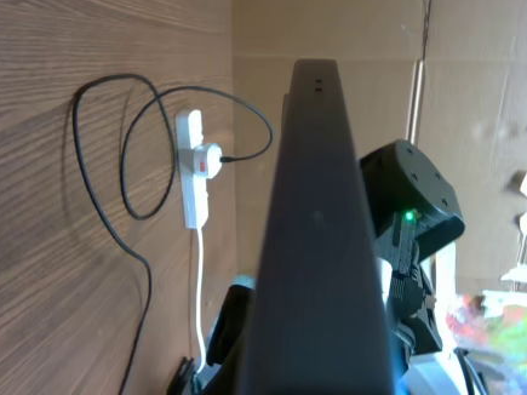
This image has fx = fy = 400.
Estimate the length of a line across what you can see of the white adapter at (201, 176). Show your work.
Actual size ≈ 20.3 cm
Edges: (195, 110), (205, 221)
Size in pixels = √((205 − 195)² + (221 − 110)²) = 111 px
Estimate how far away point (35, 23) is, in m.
0.327
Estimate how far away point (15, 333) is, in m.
0.322
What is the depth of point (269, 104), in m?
0.963
